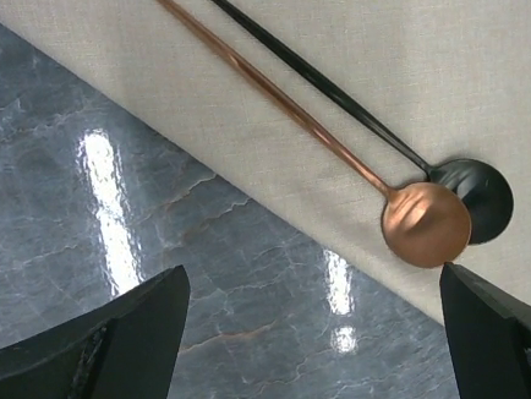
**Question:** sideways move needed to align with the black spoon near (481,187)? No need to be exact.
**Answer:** Right by 10 cm.

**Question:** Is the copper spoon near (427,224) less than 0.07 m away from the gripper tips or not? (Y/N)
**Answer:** N.

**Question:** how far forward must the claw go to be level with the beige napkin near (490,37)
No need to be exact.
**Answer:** 18 cm.

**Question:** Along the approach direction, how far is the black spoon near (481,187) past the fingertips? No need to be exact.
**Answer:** 11 cm.

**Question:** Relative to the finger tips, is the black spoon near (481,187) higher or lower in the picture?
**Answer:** Higher.

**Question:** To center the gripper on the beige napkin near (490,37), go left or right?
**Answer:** Right.

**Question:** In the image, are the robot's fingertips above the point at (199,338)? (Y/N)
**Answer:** Y.

